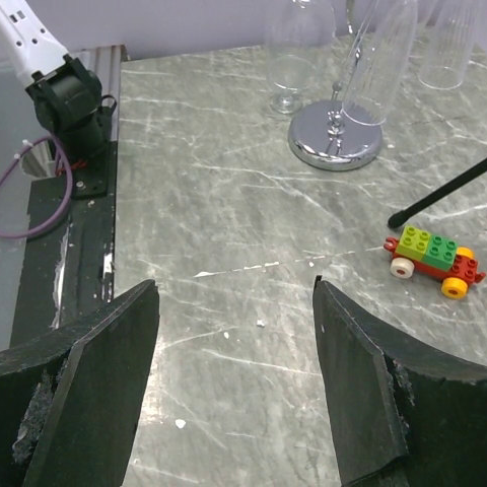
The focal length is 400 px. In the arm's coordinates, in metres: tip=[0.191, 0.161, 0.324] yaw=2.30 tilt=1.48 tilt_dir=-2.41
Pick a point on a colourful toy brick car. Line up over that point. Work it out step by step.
Colourful toy brick car: pixel (425, 253)
Where the gripper would land: (249, 432)
Error right in the image ≈ 0.208 m
Error up in the image ≈ 0.184 m
Image right, in the arm's axes = (cos(yaw), sin(yaw)) = (cos(2.30), sin(2.30)) = (-0.666, 0.746)
Image up, in the arm's axes = (-sin(yaw), cos(yaw)) = (-0.746, -0.666)
Move = error right · image right + error up · image up = 0.208 · (-0.666, 0.746) + 0.184 · (-0.746, -0.666) = (-0.276, 0.033) m
Target = tip + move = (0.191, 0.161) + (-0.276, 0.033) = (-0.085, 0.194) m
Distance to move = √((-0.276)² + 0.033²) = 0.278 m
Lined up to begin with (within 0.02 m)? 0.278 ≥ 0.02, so no
